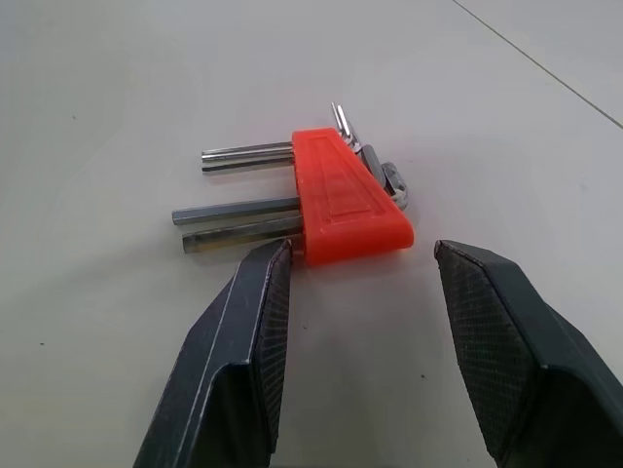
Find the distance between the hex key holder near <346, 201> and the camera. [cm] The depth of the hex key holder near <346, 201> is 11.0cm.
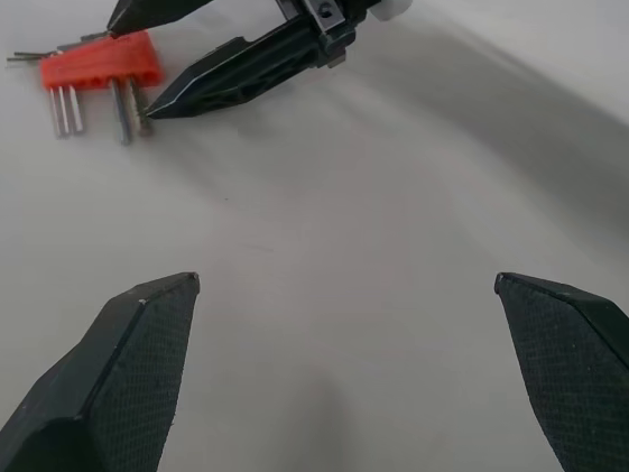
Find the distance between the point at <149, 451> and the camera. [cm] The depth of the point at <149, 451> is 7.2cm.
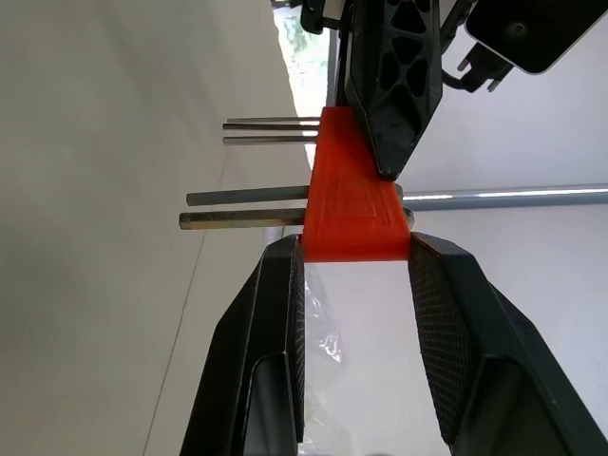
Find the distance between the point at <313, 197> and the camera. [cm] The depth of the point at <313, 197> is 10.9cm.
